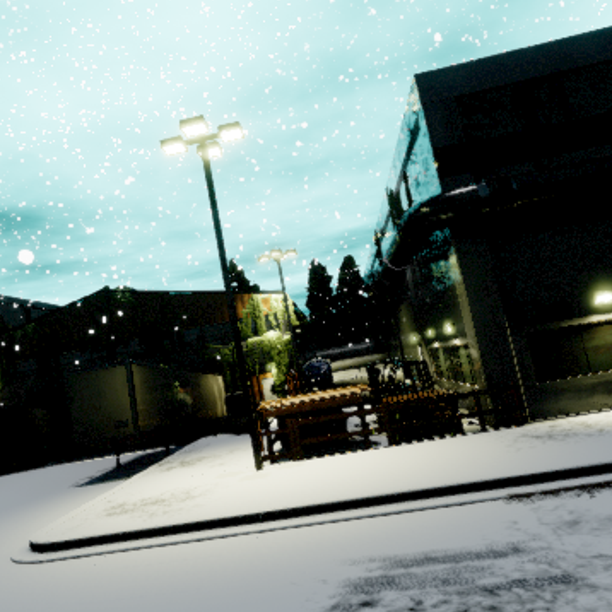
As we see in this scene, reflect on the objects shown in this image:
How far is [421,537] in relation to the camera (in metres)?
8.59

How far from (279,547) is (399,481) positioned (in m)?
3.25

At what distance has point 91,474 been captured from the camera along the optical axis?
2198 cm

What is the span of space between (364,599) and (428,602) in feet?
2.51

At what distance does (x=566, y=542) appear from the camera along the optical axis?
7.58 meters

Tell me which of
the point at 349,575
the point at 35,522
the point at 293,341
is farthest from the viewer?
the point at 293,341

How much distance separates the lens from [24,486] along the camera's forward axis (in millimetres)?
21694

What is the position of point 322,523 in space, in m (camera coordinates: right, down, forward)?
(0.24, 4.01, 10.04)

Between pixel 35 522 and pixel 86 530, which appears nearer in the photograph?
pixel 86 530

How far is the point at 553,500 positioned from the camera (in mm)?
9457

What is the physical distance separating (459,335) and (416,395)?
405cm

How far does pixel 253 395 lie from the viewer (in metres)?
34.5

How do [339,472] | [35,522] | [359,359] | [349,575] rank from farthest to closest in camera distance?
[359,359], [35,522], [339,472], [349,575]

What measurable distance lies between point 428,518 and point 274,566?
282cm

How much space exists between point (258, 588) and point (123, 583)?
2518 mm

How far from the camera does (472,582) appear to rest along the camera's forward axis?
6.77m

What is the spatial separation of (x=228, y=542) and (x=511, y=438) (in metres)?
7.64

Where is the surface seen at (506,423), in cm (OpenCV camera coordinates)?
(568, 344, 1641)

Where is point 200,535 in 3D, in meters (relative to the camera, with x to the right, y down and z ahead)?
(-2.04, 4.40, 10.21)

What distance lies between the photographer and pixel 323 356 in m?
45.1

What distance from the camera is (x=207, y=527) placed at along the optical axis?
10.5m

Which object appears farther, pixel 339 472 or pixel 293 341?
pixel 293 341

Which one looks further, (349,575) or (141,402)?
(141,402)
